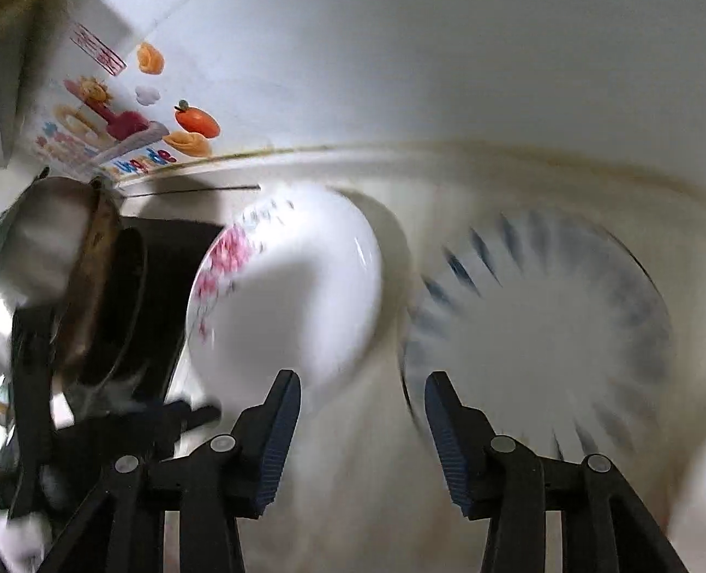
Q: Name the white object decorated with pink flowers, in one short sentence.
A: It is a plate.
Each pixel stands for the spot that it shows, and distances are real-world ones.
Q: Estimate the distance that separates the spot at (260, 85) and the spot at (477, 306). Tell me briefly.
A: Estimated: 23.6 cm.
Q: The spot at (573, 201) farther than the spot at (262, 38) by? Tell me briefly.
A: Around 2.7 cm deeper.
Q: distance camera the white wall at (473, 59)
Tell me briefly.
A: Roughly 15.2 cm from the viewpoint.
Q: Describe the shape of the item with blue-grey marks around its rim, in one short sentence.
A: It is round.
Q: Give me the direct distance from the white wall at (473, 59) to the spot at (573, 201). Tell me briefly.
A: Best guess: 12.8 cm.
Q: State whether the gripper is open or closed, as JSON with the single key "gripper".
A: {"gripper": "open"}
